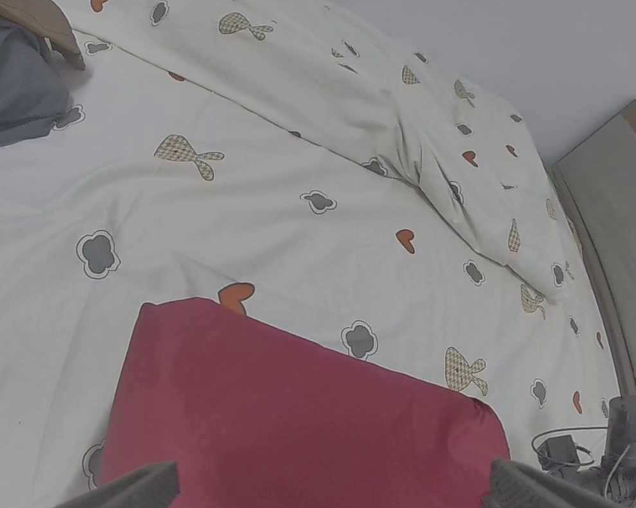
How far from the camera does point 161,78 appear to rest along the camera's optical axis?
45.7 cm

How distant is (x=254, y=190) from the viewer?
408mm

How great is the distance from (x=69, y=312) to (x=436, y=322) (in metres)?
0.417

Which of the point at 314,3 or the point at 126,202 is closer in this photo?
the point at 126,202

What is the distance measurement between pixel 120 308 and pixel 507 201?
61.8cm

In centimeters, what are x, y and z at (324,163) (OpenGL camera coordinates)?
(0.9, 13.6, -49.8)

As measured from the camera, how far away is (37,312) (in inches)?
9.23

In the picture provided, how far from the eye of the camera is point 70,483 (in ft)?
0.574

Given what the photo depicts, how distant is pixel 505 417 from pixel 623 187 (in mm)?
896

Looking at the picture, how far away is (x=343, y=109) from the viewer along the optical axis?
50.6 cm

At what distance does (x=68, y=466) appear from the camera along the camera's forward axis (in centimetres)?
18.3

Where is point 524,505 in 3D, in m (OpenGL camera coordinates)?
(0.055, -0.064, -0.063)

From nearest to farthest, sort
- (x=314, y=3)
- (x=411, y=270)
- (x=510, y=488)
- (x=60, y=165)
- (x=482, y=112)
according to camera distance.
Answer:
1. (x=510, y=488)
2. (x=60, y=165)
3. (x=411, y=270)
4. (x=314, y=3)
5. (x=482, y=112)

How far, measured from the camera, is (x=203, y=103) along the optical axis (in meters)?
0.461

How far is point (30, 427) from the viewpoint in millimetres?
188

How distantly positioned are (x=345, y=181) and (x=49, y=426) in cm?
45.7

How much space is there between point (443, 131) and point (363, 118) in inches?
8.71

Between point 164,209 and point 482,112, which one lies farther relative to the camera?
point 482,112

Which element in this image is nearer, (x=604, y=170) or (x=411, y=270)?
(x=411, y=270)

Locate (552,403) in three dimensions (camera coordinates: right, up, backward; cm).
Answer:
(39.5, -23.9, -44.9)

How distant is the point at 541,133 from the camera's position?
3.354ft

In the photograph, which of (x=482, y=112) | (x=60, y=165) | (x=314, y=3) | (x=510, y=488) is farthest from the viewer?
(x=482, y=112)

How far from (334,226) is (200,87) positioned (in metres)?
0.303
